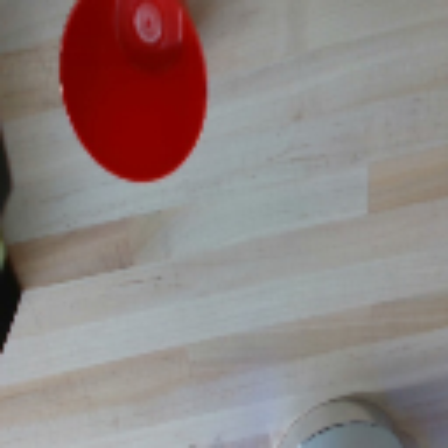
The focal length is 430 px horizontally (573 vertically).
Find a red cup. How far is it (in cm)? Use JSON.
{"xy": [134, 89], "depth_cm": 27.1}
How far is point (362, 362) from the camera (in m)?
0.40
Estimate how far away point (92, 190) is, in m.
0.32
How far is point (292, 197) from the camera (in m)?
0.34
